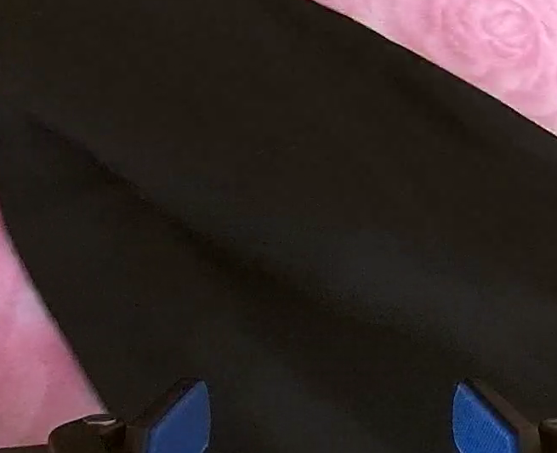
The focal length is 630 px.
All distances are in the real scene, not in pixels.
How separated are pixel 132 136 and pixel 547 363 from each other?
0.17 metres

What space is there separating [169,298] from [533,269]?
13.6 cm

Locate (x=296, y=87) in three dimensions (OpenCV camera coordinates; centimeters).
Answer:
(0.7, -5.6, 25.5)

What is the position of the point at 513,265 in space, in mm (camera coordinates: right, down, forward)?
(89, 15, 231)

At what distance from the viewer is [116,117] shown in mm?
235

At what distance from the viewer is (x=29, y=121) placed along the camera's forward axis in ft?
0.76

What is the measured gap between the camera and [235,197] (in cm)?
22.7

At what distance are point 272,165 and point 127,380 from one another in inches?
3.72

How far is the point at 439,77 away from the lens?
0.27m

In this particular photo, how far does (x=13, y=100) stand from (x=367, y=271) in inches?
5.93

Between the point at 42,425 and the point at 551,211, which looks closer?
the point at 42,425

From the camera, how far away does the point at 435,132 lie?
25.6 centimetres

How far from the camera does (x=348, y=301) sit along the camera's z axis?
0.708ft

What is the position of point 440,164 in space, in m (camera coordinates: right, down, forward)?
(0.065, -0.025, 0.249)

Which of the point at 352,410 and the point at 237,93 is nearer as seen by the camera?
the point at 352,410

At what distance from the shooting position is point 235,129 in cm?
24.1

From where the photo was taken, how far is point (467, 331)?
0.22m

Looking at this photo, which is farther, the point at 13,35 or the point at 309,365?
the point at 13,35

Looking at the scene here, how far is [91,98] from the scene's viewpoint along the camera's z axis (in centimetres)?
23.7

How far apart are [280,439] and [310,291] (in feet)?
0.17

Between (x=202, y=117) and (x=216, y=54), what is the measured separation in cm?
3.3
